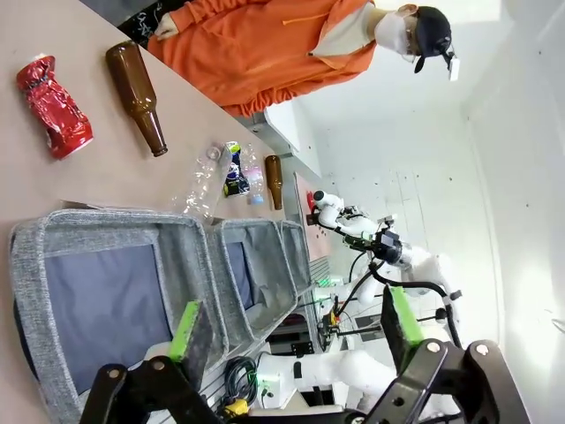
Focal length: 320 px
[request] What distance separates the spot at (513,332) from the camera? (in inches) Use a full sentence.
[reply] Looking through the camera, the spot at (513,332) is about 108.6 inches away.
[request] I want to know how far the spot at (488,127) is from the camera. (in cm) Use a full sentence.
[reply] The range from the camera to the spot at (488,127) is 278.2 centimetres.
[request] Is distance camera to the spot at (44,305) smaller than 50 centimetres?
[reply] yep
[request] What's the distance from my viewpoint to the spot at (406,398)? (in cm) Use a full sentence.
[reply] The range from the camera to the spot at (406,398) is 7.0 centimetres.
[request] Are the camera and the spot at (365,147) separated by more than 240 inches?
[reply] nope
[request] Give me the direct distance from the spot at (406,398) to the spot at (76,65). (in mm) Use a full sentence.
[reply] A straight line from the spot at (406,398) to the spot at (76,65) would be 491 millimetres long.
